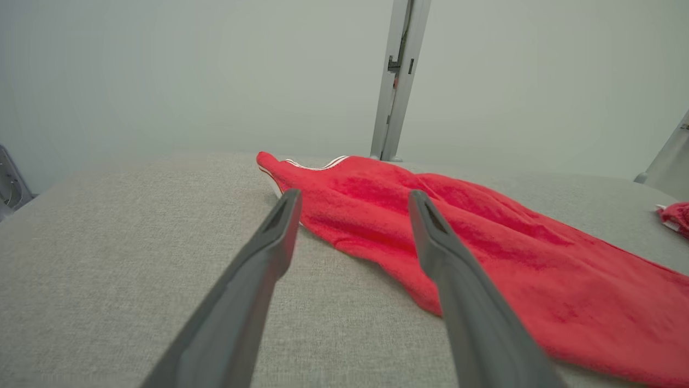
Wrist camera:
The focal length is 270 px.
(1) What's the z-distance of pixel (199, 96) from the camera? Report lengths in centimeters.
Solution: Around 62.3 cm.
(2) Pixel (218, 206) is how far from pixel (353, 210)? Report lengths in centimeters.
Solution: Around 15.6 cm, point to point.
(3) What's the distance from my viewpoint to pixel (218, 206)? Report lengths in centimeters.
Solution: Roughly 29.8 cm.
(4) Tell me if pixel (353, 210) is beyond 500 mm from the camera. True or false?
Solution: false
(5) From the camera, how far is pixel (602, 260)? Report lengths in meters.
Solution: The depth is 0.277 m.
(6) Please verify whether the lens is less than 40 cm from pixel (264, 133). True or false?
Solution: false
